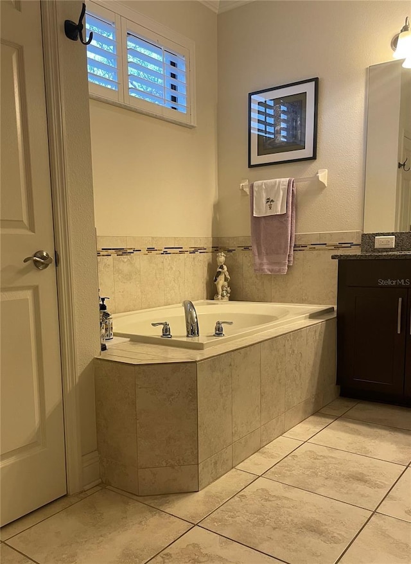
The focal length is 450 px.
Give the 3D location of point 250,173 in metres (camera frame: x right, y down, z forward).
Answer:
(0.35, -0.85, 3.50)

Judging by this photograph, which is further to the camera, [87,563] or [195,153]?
[195,153]

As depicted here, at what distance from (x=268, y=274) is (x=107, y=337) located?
1.65m

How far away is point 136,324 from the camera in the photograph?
102 inches

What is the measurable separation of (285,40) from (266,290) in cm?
183

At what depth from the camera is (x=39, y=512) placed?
1.60 metres

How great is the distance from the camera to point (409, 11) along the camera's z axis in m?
2.76

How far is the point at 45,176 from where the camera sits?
1622 millimetres

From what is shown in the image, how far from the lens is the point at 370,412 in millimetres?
2498

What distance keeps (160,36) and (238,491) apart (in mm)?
2802

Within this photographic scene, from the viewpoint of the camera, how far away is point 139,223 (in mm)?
2939

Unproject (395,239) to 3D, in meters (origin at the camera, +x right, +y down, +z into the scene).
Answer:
(1.21, -0.27, 2.86)

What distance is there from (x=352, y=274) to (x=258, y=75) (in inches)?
69.7

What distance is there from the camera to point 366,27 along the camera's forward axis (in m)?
2.92

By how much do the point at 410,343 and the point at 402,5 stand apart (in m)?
2.08

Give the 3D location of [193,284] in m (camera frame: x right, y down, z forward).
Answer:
(-0.09, 0.02, 3.39)

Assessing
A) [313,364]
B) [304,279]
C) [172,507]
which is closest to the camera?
[172,507]

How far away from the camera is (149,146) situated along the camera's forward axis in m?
3.01

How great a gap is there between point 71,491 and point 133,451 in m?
0.29

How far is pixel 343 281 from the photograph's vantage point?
8.79 feet

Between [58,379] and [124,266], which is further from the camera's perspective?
[124,266]

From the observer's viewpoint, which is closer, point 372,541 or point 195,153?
point 372,541

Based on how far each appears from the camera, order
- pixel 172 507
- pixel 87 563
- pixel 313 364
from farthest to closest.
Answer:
1. pixel 313 364
2. pixel 172 507
3. pixel 87 563
